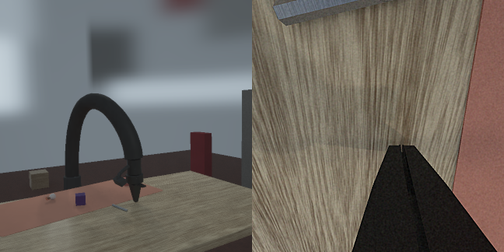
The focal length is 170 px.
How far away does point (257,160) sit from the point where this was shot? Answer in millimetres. 121 millimetres
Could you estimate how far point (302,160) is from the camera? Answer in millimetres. 120 millimetres
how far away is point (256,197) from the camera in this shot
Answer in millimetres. 141 millimetres
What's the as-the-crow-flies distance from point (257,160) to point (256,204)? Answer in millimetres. 50 millimetres
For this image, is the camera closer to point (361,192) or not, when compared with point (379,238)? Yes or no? no
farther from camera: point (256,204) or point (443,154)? point (256,204)
